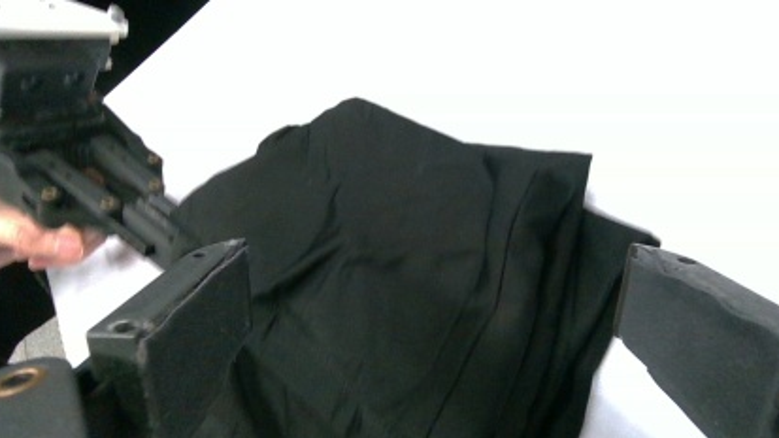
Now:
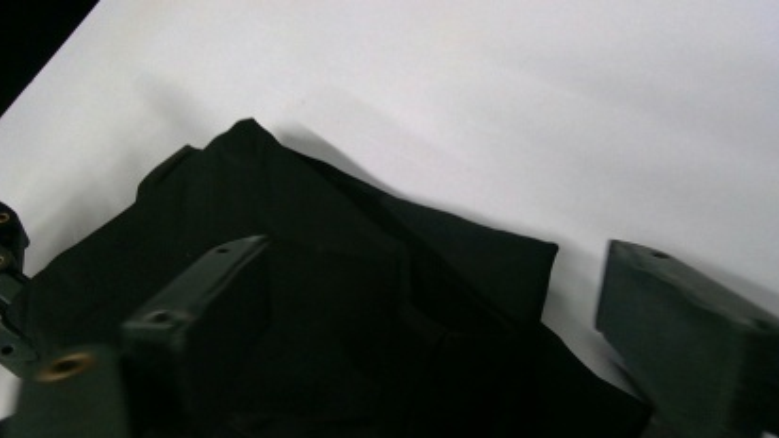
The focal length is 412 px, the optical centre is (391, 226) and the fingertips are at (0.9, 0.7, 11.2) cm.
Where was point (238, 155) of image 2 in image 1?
[346, 121]
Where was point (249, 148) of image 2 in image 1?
[356, 116]
